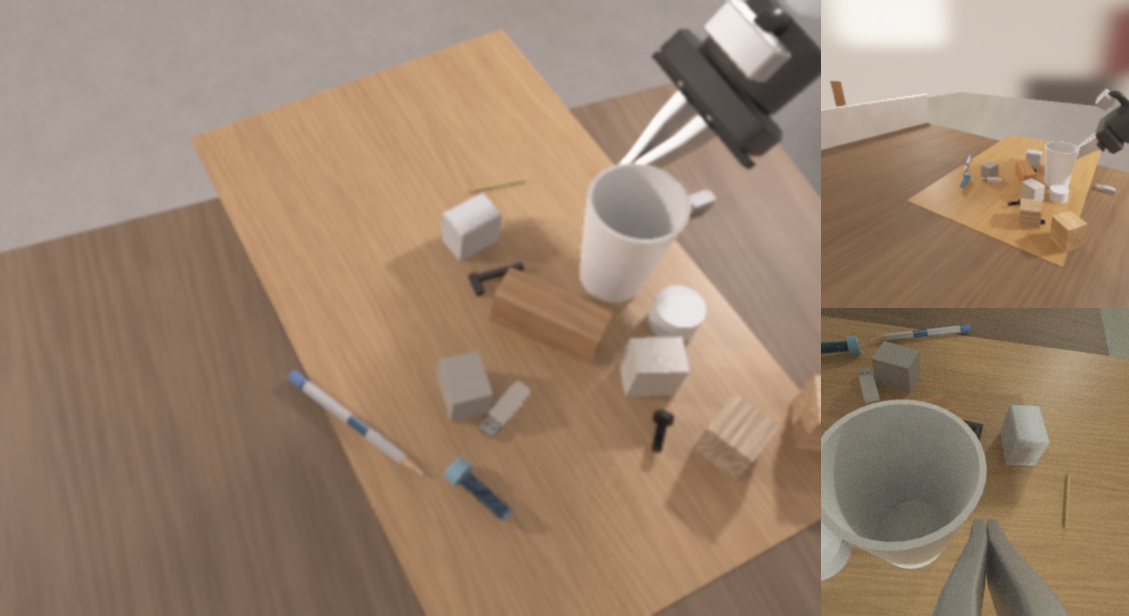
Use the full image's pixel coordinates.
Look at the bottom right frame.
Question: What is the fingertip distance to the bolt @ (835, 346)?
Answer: 25.9 centimetres

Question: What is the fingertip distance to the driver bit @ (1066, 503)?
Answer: 11.4 centimetres

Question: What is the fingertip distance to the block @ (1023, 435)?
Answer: 10.3 centimetres

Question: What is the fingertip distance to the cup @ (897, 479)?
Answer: 7.6 centimetres

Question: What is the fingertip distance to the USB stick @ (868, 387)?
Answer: 19.5 centimetres

